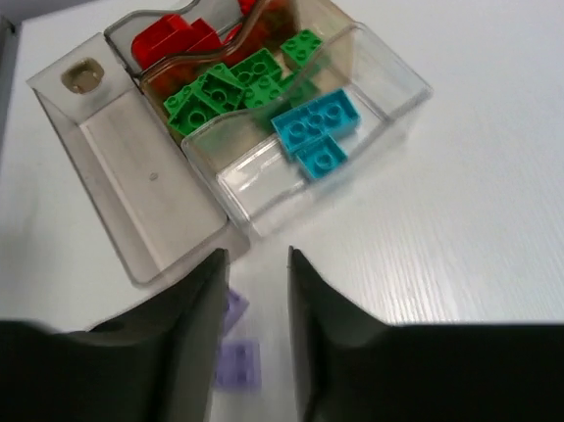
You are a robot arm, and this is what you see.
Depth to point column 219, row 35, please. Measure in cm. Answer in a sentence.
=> Point column 219, row 35 lies at roughly 39.7 cm from the camera.
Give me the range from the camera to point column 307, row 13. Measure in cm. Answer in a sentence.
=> From where the picture was taken, point column 307, row 13 is about 33.7 cm away.
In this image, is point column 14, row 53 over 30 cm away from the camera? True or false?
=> true
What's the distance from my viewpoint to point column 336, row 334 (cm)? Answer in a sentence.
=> Seen from the camera, point column 336, row 334 lies at a depth of 7.2 cm.
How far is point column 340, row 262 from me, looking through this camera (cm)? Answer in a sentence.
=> Measured from the camera, point column 340, row 262 is 29.1 cm away.
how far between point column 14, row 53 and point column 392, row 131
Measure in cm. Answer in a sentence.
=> Point column 14, row 53 and point column 392, row 131 are 46.2 cm apart.
